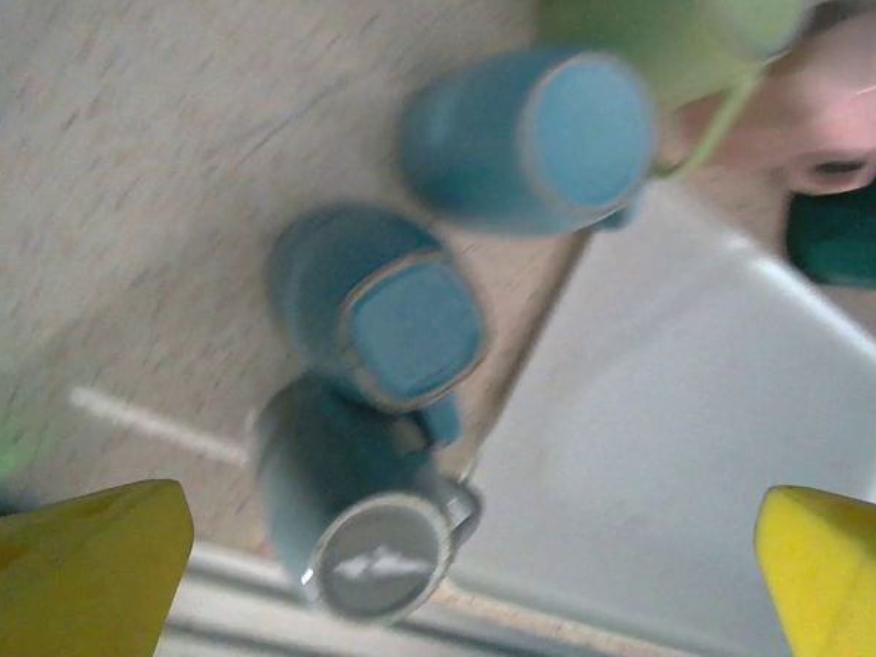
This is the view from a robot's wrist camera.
Query: What horizontal direction, left or right, takes the grey-blue mug at (x=369, y=525) to the light blue mug at (x=526, y=143) in this picture? Answer in JSON.
Result: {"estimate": "right"}
Query: If the robot picked up the light blue mug at (x=526, y=143) and carried it over to the grey-blue mug at (x=369, y=525), would it move up or down in the image? Answer in JSON.
Result: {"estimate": "down"}
